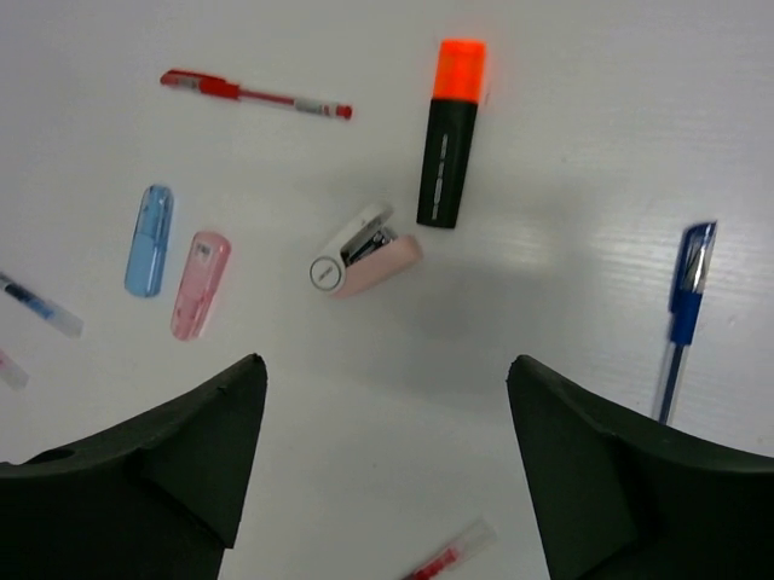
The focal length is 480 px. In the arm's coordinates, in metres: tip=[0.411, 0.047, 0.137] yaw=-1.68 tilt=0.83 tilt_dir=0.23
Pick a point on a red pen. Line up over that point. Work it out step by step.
Red pen: at (178, 79)
Going straight down, the gripper lands at: (473, 309)
Offset right in the image ~ -0.208 m
Offset up in the image ~ 0.159 m
Image right, in the arm's axes = (cos(yaw), sin(yaw)) = (cos(-1.68), sin(-1.68)) = (-0.109, -0.994)
Image up, in the arm's axes = (-sin(yaw), cos(yaw)) = (0.994, -0.109)
Move = offset right * image right + offset up * image up = -0.208 * (-0.109, -0.994) + 0.159 * (0.994, -0.109) = (0.181, 0.189) m
New position = tip + move = (0.411, 0.047) + (0.181, 0.189) = (0.592, 0.236) m
Distance to move = sqrt(0.181**2 + 0.189**2) = 0.262 m
Lined up to begin with (within 0.02 m)? 0.262 >= 0.02, so no
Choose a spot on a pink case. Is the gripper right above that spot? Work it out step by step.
Pink case: at (211, 248)
Going straight down, the gripper lands at: (473, 309)
Offset right in the image ~ -0.181 m
Offset up in the image ~ 0.039 m
Image right, in the arm's axes = (cos(yaw), sin(yaw)) = (cos(-1.68), sin(-1.68)) = (-0.109, -0.994)
Image up, in the arm's axes = (-sin(yaw), cos(yaw)) = (0.994, -0.109)
Move = offset right * image right + offset up * image up = -0.181 * (-0.109, -0.994) + 0.039 * (0.994, -0.109) = (0.058, 0.176) m
New position = tip + move = (0.411, 0.047) + (0.058, 0.176) = (0.469, 0.223) m
Distance to move = sqrt(0.058**2 + 0.176**2) = 0.185 m
Lined up (within 0.02 m)? 0.185 >= 0.02, so no
